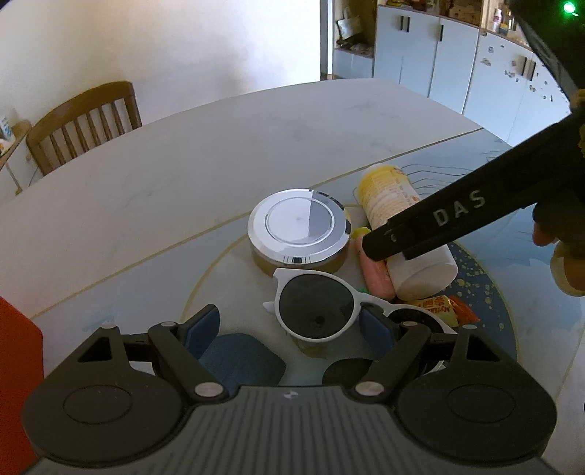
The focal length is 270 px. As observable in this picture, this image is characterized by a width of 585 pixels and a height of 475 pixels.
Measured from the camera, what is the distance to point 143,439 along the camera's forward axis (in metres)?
0.037

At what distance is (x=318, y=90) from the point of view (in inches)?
17.23

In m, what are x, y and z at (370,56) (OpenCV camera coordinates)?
(0.780, -1.786, 2.093)

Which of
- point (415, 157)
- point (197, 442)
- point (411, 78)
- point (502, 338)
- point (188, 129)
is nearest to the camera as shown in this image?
point (197, 442)

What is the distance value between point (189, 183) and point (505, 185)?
0.272 metres

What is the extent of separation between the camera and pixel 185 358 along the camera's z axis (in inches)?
2.95

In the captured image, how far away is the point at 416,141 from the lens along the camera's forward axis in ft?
1.043

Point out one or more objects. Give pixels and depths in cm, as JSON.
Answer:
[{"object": "sunglasses", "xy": [318, 307], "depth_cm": 15.0}]

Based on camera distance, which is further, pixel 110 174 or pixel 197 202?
pixel 110 174

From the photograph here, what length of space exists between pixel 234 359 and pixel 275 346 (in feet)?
0.089

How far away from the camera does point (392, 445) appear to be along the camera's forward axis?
38 millimetres

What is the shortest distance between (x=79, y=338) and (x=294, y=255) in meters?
0.181

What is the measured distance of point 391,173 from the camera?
18.9 cm

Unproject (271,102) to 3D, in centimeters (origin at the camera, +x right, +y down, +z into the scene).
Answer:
(-2.8, -22.9, 40.4)

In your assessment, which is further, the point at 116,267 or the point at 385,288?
the point at 116,267

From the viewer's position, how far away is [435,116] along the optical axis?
380 millimetres

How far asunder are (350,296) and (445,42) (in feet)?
7.345

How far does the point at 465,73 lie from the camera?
54.06 inches
